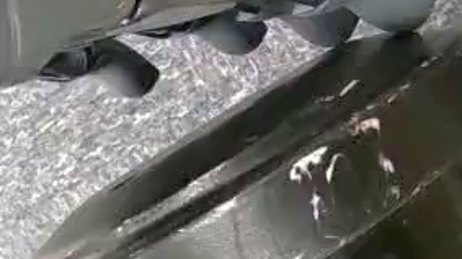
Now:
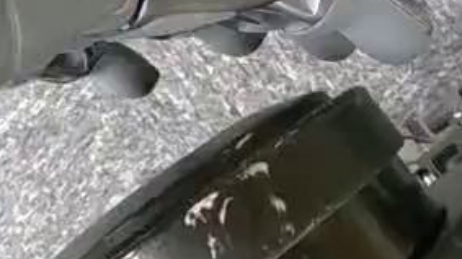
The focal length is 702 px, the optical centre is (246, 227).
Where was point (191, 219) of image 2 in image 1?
[297, 174]
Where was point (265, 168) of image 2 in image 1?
[376, 125]
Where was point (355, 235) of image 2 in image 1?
[446, 200]
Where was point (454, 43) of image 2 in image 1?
out of view
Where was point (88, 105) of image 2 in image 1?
out of view
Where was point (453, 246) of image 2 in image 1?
out of view
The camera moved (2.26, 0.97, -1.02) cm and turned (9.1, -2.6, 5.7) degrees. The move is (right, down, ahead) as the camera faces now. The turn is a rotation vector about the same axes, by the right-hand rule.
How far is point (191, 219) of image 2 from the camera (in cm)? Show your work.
Same point in image 1: (297, 174)
Lens distortion: small
With the camera's turn undone = (297, 174) rotated by (-9.1, 2.6, -5.7) degrees = (329, 279)
Shift in x = 329 - 191 = 138 px
Pixels from centre = 329 - 246 = 83 px
Depth = (focal length * move right - pixels from centre * move ahead) / shift = (702 * 2.26 - 83 * (-1.02)) / 138 = (1586.52 - (-84.66)) / 138 = 1671.18 / 138 = 12.1 cm
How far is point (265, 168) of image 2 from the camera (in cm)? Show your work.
Same point in image 1: (376, 125)
Lens distortion: small
With the camera's turn undone = (376, 125) rotated by (-9.1, 2.6, -5.7) degrees = (402, 223)
Shift in x = 402 - 265 = 137 px
Pixels from centre = 402 - 246 = 156 px
Depth = (focal length * move right - pixels from centre * move ahead) / shift = (702 * 2.26 - 156 * (-1.02)) / 137 = (1586.52 - (-159.12)) / 137 = 1745.64 / 137 = 12.7 cm
